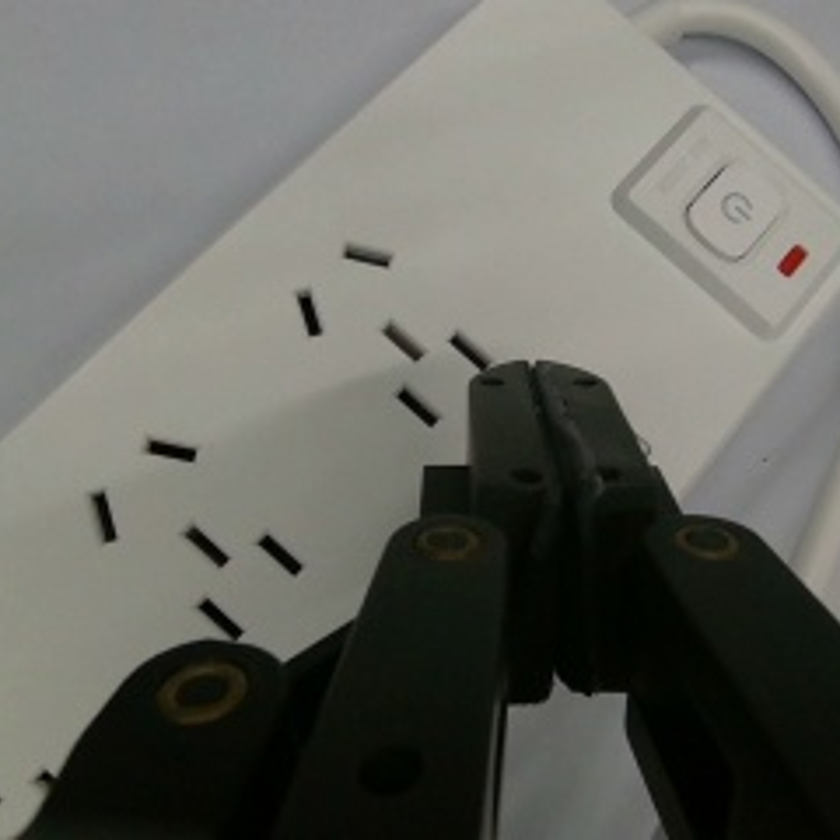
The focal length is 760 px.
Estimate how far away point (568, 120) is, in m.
0.137
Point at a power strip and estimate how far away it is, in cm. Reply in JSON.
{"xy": [544, 211], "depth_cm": 13.3}
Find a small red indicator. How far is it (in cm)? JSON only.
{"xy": [796, 253], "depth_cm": 13.5}
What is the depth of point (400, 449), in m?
0.122
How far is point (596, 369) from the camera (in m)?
0.128
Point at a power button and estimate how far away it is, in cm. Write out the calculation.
Position in the image: (733, 211)
Edge pixels: (709, 189), (761, 235)
Span in pixels = √((761 − 709)² + (235 − 189)²) = 69 px
Real span ≈ 1.2 cm
Depth = focal length × real span ÷ span in pixels = 760 × 1.2 ÷ 69 = 13.2 cm
